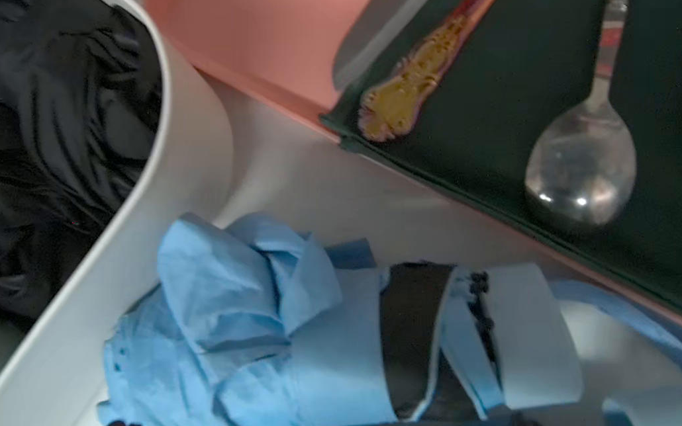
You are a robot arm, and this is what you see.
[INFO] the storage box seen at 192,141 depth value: 16.4 cm
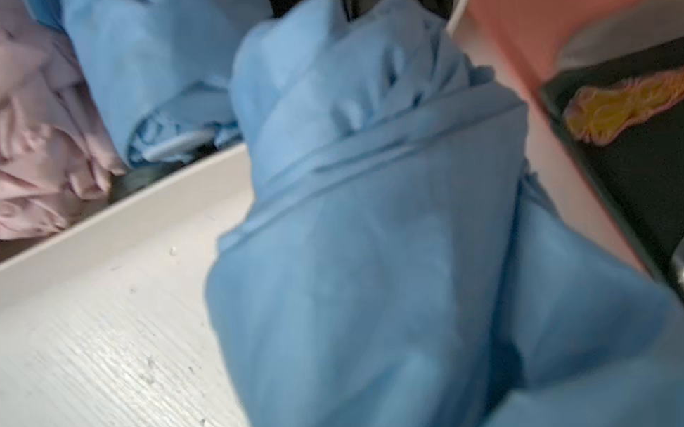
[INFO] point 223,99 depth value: 14.8 cm
